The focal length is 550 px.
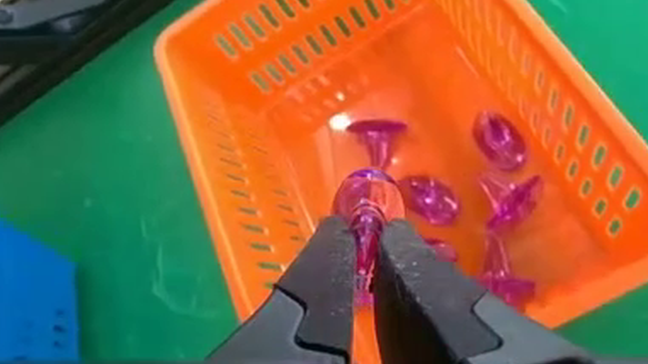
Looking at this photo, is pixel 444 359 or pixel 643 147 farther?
pixel 643 147

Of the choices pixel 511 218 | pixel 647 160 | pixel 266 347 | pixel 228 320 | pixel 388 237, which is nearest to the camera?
pixel 266 347

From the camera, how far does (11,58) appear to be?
0.286m

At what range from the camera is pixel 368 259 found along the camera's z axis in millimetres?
96

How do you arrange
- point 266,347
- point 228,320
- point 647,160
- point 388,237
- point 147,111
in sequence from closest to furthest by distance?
point 266,347 < point 388,237 < point 647,160 < point 228,320 < point 147,111

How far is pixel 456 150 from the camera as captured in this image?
0.203 m

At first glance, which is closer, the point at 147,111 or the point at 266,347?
the point at 266,347

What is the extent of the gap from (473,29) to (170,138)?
0.493 feet

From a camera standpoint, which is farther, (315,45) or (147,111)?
(147,111)

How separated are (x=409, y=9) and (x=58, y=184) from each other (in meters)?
0.199

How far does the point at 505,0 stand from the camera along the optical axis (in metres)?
0.152

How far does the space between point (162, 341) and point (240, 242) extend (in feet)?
0.293

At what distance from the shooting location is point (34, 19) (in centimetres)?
27.8

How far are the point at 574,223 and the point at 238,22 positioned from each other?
5.43 inches

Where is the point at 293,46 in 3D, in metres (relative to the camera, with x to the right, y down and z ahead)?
(-0.013, -0.055, 0.224)

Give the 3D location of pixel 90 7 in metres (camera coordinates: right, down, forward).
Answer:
(-0.121, -0.091, 0.282)

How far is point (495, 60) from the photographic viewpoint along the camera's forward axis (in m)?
0.187

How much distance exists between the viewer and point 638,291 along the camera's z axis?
0.170 meters

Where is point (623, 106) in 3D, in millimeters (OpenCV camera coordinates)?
(102, -26, 188)

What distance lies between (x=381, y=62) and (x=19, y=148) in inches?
8.51

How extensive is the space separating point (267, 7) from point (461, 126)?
0.085 meters

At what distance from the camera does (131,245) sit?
0.840 feet

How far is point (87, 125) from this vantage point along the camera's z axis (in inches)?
11.61
